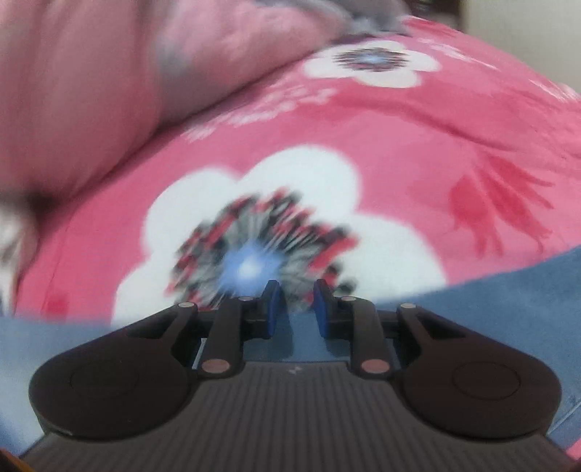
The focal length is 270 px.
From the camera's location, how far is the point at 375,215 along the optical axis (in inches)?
7.26

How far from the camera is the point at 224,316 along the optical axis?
0.083 m

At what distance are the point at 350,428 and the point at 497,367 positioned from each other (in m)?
0.041

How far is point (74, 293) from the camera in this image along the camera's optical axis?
201mm

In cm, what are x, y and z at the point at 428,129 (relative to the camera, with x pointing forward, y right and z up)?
(23.4, 13.2, 9.7)

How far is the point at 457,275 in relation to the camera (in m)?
0.143

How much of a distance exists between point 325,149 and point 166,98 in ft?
0.622

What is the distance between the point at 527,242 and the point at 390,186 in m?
0.115

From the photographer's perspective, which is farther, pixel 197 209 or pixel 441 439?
pixel 197 209

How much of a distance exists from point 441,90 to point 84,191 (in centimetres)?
47.9

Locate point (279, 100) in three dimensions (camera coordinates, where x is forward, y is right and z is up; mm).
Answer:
(320, -19, 161)

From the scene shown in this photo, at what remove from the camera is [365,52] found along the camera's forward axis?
398mm

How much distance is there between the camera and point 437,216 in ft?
0.566

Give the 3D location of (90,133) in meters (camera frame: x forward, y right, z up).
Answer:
(0.223, -0.222, 0.102)

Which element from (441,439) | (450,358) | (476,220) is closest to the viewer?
(441,439)

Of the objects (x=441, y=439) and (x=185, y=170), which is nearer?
(x=441, y=439)

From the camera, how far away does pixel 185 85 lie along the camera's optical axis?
0.260m

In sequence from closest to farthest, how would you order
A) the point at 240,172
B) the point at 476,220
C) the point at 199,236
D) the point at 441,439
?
1. the point at 441,439
2. the point at 476,220
3. the point at 199,236
4. the point at 240,172

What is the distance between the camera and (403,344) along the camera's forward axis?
0.076 metres

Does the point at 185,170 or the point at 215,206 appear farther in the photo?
the point at 185,170

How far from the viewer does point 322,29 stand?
0.388 meters

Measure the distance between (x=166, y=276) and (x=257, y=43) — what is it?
28.8cm

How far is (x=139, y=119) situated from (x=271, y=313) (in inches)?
10.92
